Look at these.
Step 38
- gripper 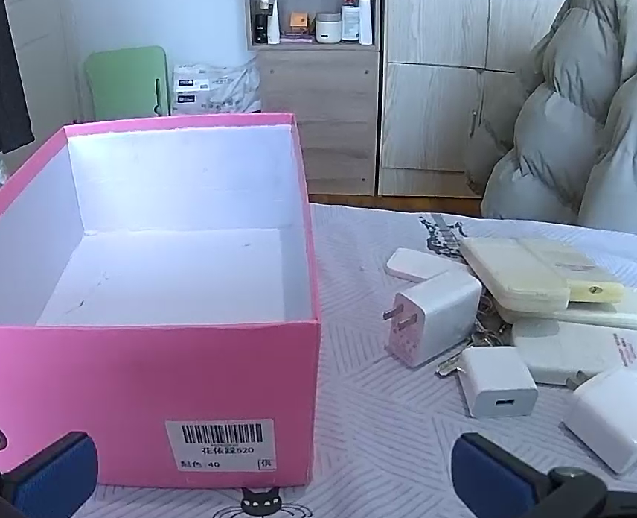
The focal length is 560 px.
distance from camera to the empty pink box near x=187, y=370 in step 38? Looks like 0.23 metres.
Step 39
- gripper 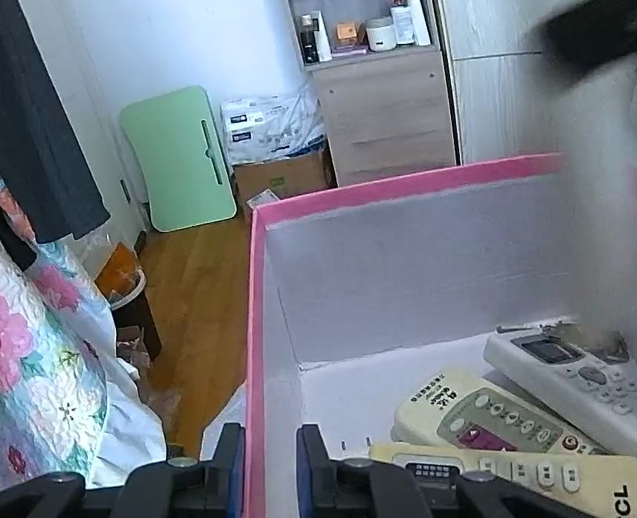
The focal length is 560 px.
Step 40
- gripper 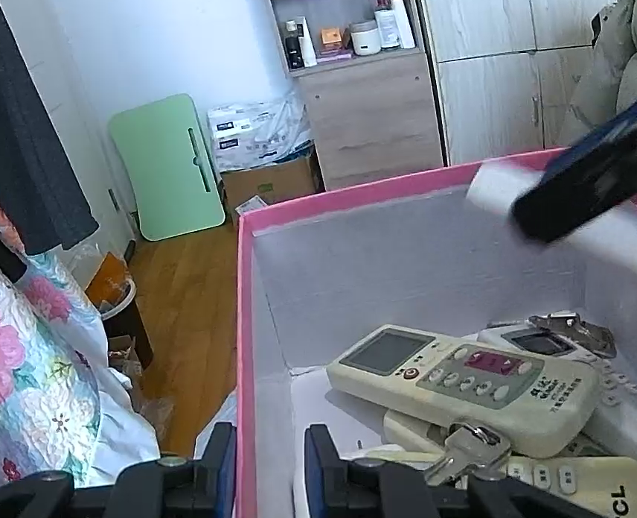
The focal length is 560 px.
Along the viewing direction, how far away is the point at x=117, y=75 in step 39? Estimated at 2.13 metres.
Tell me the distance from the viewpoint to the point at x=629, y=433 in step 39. It's about 0.21 metres away.
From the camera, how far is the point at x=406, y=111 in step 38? Somewhere near 2.08 metres.
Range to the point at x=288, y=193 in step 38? 0.50 metres from the camera.
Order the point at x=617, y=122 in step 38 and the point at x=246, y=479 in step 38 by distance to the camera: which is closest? The point at x=246, y=479 in step 38 is nearer the lens.
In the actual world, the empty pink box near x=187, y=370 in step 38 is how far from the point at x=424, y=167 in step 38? Roughly 2.08 metres in a straight line.
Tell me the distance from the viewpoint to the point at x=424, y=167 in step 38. Maybe 2.21 metres.
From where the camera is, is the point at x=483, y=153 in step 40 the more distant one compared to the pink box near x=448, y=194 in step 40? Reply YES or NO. YES.
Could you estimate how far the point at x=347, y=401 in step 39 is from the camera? It's 0.31 metres away.
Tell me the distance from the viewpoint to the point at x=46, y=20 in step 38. 1.98 metres.
